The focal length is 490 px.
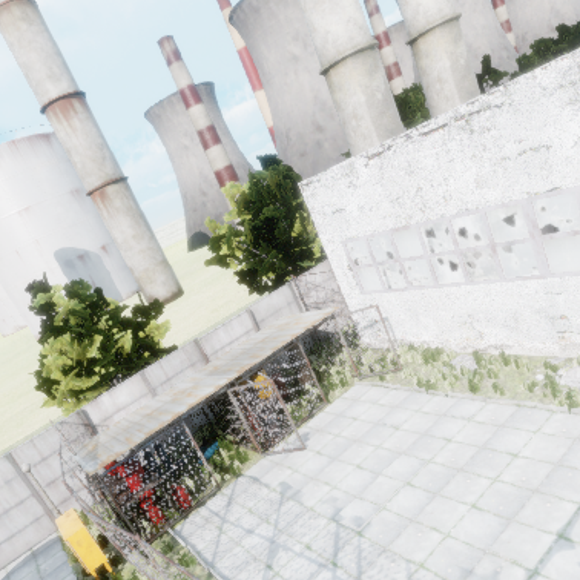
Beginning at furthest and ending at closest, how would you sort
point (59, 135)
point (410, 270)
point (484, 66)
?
point (59, 135)
point (484, 66)
point (410, 270)

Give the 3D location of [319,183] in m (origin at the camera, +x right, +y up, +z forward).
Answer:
(1.17, 4.12, 20.48)

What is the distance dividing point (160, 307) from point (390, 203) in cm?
1183

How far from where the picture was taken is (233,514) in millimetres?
14459

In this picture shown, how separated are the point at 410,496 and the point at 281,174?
19.7 meters

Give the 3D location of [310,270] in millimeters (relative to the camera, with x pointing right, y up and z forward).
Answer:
(1046, 829, 26014)

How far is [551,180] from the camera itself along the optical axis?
13.7 metres

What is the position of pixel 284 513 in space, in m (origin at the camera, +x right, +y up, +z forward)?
(-0.17, -6.53, 13.54)

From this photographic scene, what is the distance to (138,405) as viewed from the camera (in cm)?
2038

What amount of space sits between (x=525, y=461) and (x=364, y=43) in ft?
66.3

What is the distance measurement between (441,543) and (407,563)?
88 cm

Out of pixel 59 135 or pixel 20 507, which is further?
pixel 59 135

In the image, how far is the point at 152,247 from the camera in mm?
67202

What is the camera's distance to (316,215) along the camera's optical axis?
2148 centimetres

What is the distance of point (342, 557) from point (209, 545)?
14.8 feet

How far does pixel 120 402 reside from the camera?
20.0 m

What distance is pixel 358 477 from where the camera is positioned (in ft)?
45.1

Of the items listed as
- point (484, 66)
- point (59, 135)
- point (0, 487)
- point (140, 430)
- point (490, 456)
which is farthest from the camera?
point (59, 135)

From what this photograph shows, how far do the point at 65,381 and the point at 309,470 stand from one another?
11.5 m

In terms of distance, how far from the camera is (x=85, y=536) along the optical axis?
13280mm

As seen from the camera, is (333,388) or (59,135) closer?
(333,388)

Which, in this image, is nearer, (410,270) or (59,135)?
(410,270)

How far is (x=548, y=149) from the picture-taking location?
13456 millimetres
